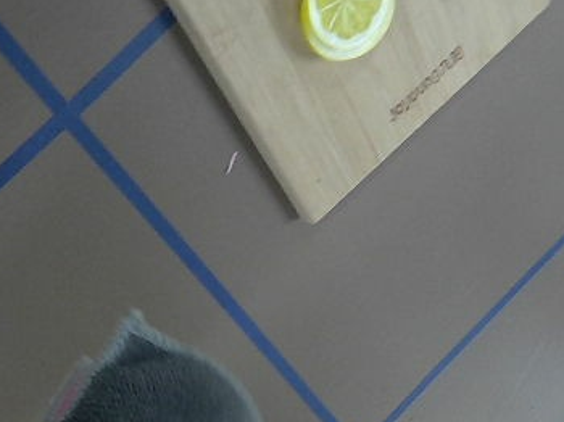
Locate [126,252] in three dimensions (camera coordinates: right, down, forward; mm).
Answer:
(-96, 25, 459)

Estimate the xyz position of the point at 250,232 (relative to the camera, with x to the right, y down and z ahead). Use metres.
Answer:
(-0.021, 0.015, 0.506)

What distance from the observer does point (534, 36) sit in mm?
596

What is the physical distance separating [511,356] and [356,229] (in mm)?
258

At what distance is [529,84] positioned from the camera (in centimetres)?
60.9

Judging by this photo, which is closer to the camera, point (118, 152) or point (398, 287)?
point (118, 152)

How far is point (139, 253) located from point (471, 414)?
40.1cm

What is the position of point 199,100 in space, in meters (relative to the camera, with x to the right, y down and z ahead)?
(-0.050, -0.066, 0.456)

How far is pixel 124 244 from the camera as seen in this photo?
0.456 meters

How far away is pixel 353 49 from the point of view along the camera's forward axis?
46.6 centimetres

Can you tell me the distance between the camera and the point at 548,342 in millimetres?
741

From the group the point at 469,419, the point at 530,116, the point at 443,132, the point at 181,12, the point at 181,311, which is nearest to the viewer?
the point at 181,12

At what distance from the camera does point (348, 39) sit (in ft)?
1.509

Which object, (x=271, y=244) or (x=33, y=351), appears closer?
(x=33, y=351)

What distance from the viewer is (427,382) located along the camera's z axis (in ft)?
2.167

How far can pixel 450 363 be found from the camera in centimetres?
66.8

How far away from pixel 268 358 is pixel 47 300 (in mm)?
180

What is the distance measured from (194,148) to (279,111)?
0.058 m

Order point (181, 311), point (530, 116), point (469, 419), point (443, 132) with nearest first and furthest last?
point (181, 311), point (443, 132), point (530, 116), point (469, 419)

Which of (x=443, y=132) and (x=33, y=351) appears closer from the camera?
(x=33, y=351)

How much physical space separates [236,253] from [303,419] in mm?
170

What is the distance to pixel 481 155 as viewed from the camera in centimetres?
60.6

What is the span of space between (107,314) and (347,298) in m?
0.194
